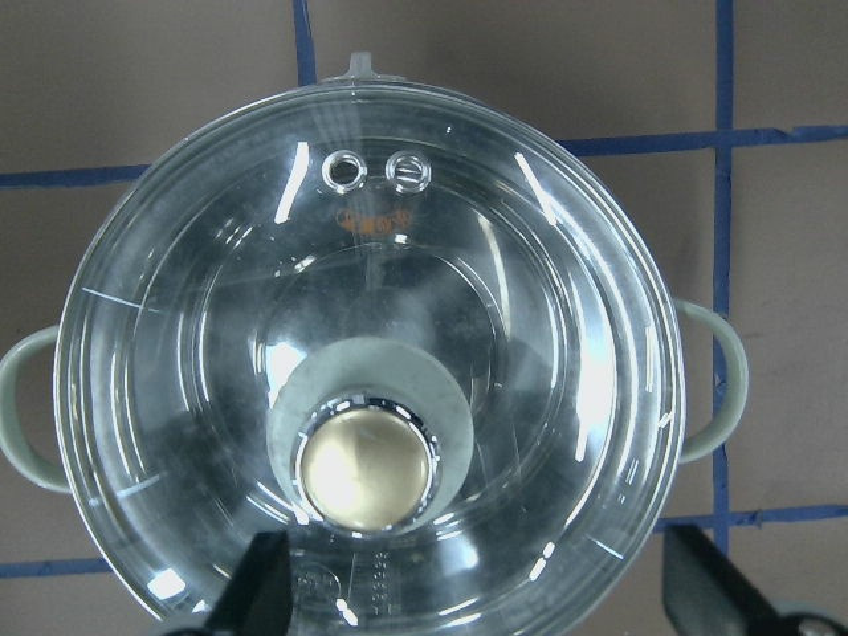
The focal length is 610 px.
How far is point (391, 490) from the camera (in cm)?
17.9
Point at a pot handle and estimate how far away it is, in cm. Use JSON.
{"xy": [48, 476], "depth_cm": 24.9}
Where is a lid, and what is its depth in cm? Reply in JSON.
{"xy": [351, 403], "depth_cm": 18.1}
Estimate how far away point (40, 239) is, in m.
0.355
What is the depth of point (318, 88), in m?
0.222
